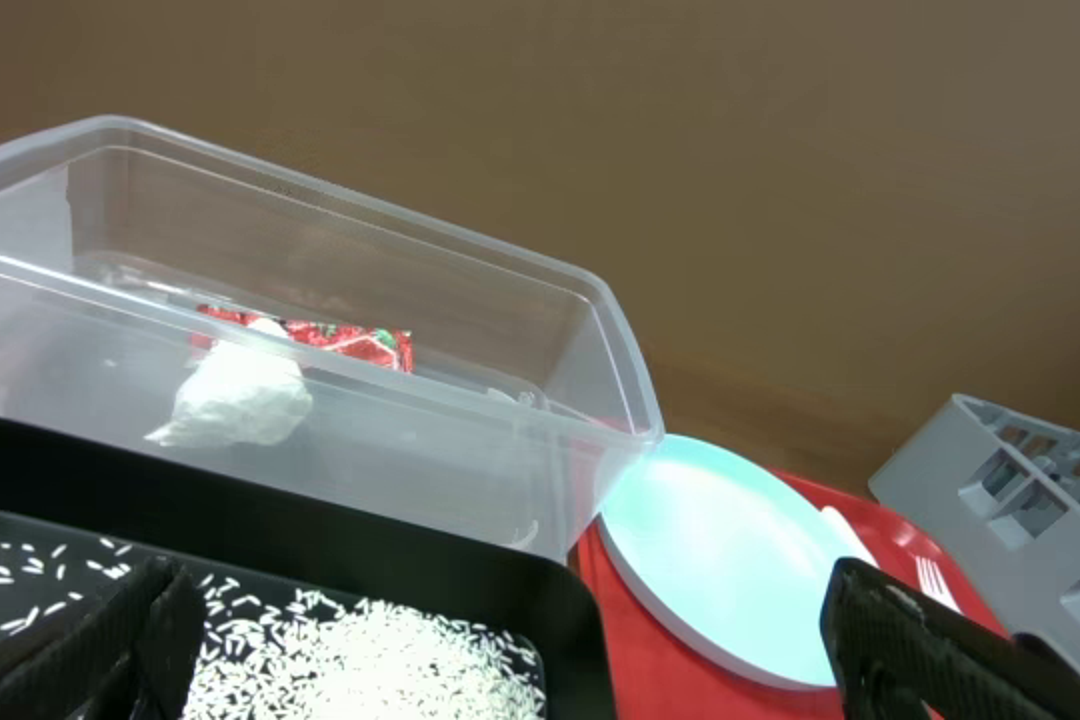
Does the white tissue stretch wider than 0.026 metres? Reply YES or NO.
YES
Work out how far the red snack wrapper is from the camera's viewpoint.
approximately 0.42 metres
